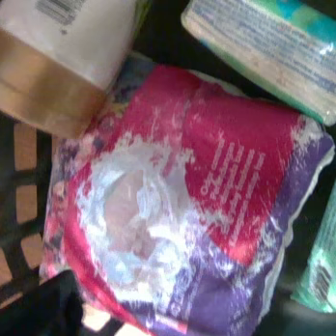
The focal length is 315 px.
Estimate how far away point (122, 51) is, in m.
0.134
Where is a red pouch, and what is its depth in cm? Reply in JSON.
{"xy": [185, 202], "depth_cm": 13.3}
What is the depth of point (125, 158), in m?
0.139
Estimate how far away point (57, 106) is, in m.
0.123
